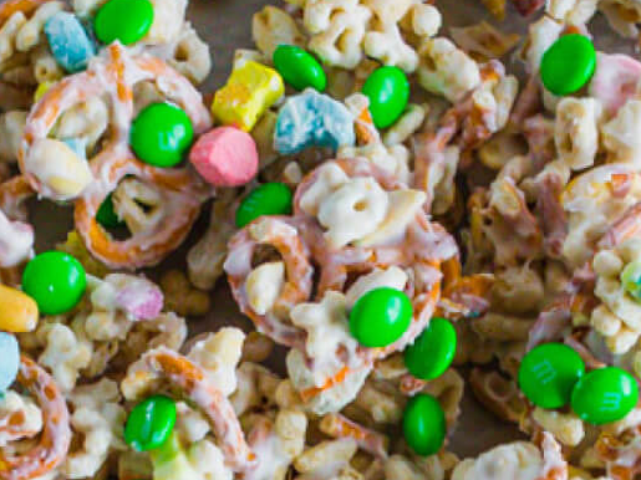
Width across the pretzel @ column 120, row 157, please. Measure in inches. 1.4 in
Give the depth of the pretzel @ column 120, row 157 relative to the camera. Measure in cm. 55.1 cm
